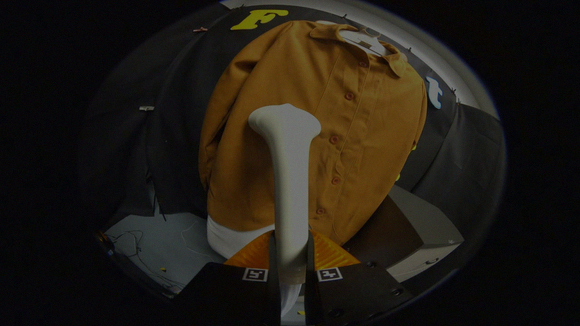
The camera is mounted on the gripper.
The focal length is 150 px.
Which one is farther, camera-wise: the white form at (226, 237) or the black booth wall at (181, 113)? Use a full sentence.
Between the white form at (226, 237) and the black booth wall at (181, 113), the object deeper in the scene is the black booth wall.
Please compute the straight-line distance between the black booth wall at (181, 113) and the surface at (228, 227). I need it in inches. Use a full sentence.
In the real scene, the black booth wall at (181, 113) and the surface at (228, 227) are separated by 28.7 inches, point to point.
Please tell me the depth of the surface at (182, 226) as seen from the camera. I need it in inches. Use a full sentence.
Looking through the camera, the surface at (182, 226) is about 38.0 inches away.
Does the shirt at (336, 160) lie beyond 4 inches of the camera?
yes
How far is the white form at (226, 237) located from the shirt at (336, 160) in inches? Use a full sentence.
The straight-line distance between the white form at (226, 237) and the shirt at (336, 160) is 13.3 inches.
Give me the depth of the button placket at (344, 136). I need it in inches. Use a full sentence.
The distance from the camera to the button placket at (344, 136) comes out to 9.6 inches.
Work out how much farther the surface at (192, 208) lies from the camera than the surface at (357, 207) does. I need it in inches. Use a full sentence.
The surface at (192, 208) is more remote from the camera than the surface at (357, 207) by 25.9 inches.
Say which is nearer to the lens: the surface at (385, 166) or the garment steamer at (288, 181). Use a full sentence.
Out of the surface at (385, 166) and the garment steamer at (288, 181), closest to the camera is the garment steamer at (288, 181).
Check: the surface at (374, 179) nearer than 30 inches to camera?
yes
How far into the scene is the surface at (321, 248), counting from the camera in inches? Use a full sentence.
The estimated depth of the surface at (321, 248) from the camera is 4.0 inches.
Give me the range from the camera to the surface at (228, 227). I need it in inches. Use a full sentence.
From the viewpoint of this photo, the surface at (228, 227) is 11.9 inches away.
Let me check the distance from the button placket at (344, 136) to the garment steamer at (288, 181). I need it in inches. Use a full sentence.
Measured point to point, the button placket at (344, 136) and the garment steamer at (288, 181) are 6.7 inches apart.
